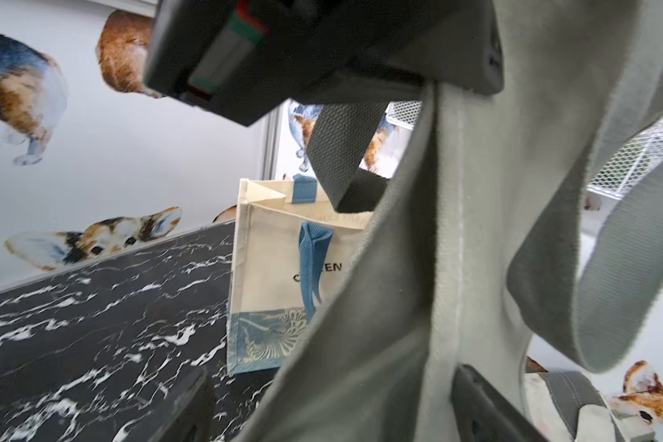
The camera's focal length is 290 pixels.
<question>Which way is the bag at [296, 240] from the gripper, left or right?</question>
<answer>left</answer>
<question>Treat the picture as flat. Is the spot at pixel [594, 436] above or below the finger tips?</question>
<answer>below</answer>
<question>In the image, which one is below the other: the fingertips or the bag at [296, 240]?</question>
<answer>the fingertips</answer>
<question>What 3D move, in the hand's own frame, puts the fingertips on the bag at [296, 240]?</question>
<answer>2.0 inches to the left, then 3.8 inches down, then 9.5 inches forward</answer>
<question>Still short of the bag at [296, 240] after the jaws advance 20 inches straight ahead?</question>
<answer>no</answer>
